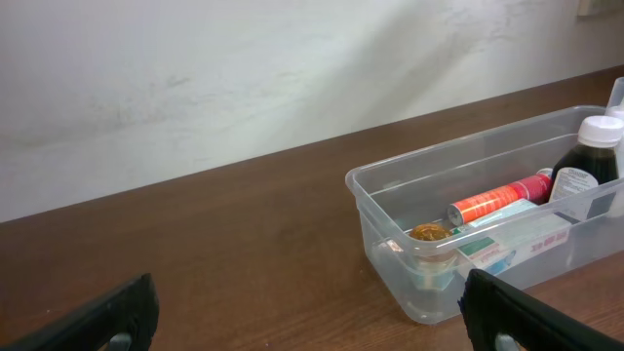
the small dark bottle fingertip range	0.348 m.
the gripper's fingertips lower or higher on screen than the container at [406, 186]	Lower.
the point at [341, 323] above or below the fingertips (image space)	Below.
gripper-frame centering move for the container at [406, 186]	Right by 0.105 m; down by 0.094 m.
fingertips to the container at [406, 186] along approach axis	0.243 m.
